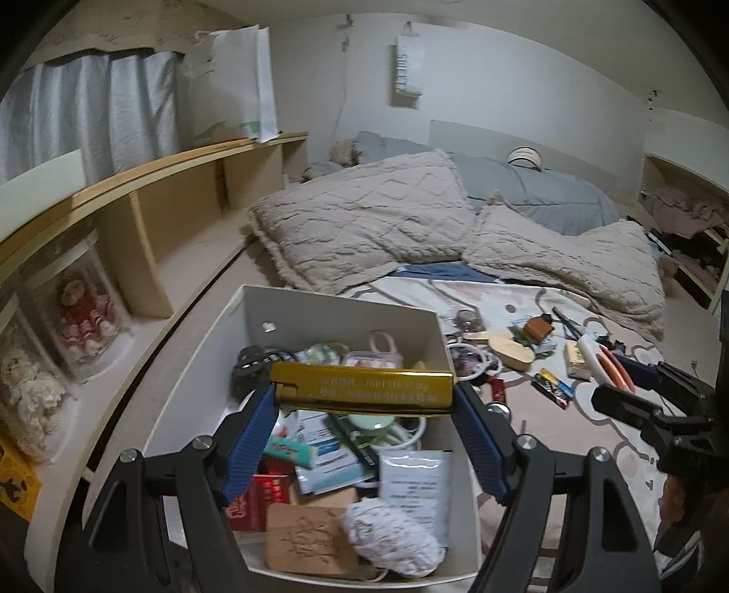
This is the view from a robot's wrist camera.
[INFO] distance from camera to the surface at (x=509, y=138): 98.7 centimetres
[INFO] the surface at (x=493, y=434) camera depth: 7.7 centimetres
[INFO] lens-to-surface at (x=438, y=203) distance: 75.3 centimetres
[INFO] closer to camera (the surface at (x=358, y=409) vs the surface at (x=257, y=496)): The surface at (x=358, y=409)
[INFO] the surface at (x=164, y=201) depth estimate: 61.8 centimetres
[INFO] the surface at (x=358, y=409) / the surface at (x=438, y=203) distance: 76.9 centimetres
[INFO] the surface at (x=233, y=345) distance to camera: 33.3 centimetres
